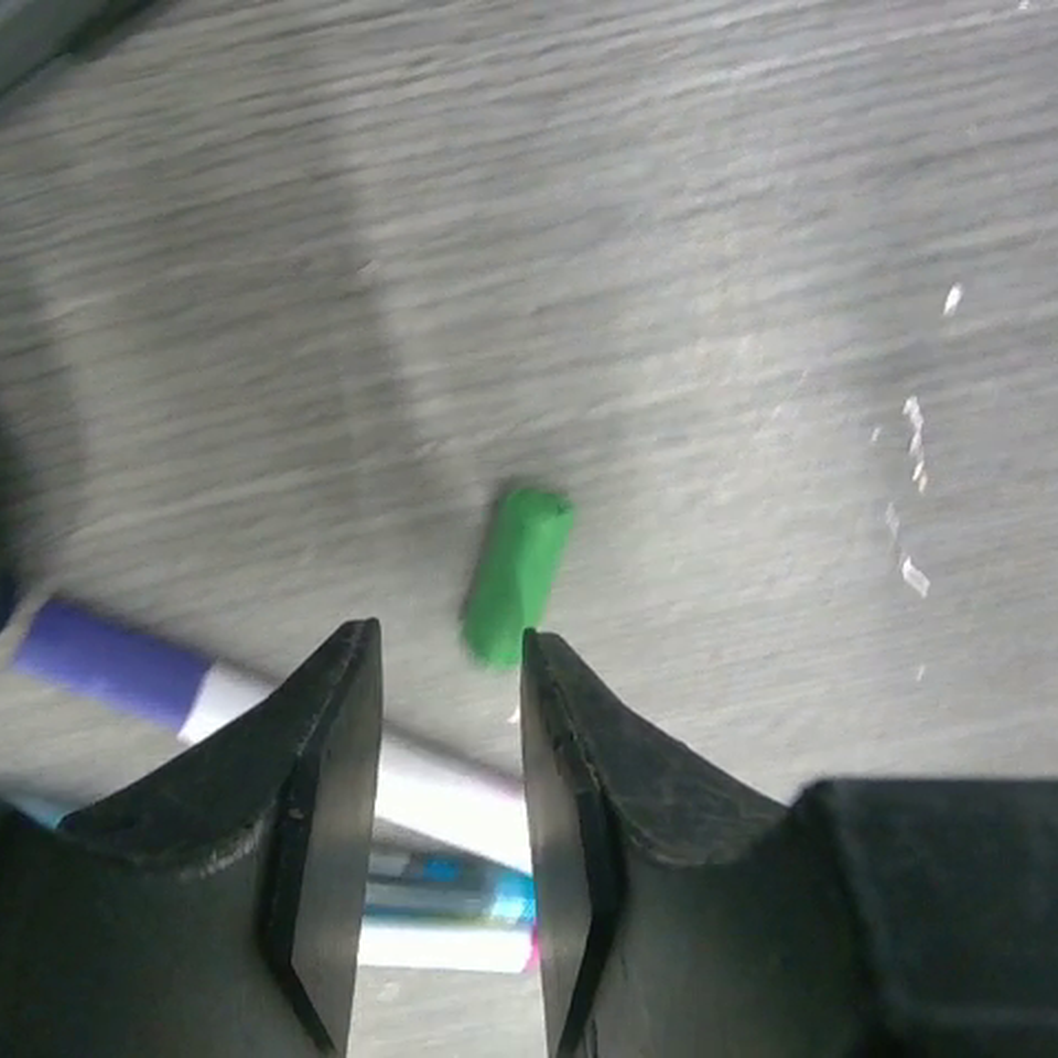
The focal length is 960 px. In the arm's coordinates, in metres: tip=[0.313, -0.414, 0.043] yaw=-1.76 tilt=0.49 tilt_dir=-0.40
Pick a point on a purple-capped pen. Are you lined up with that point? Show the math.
Purple-capped pen: pixel (446, 799)
Spot straight below the gripper: (436, 593)
Error right in the image ≈ 0.001 m
Error up in the image ≈ -0.041 m
Image right, in the arm's axes = (cos(yaw), sin(yaw)) = (cos(-1.76), sin(-1.76)) = (-0.188, -0.982)
Image up, in the arm's axes = (-sin(yaw), cos(yaw)) = (0.982, -0.188)
Move = error right * image right + error up * image up = 0.001 * (-0.188, -0.982) + (-0.041) * (0.982, -0.188) = (-0.040, 0.007) m
Goal = tip + move = (0.313, -0.414) + (-0.040, 0.007) = (0.273, -0.407) m
Distance to move = sqrt((-0.040)^2 + 0.007^2) = 0.041 m
Lined up (within 0.02 m)? 0.041 >= 0.02, so no
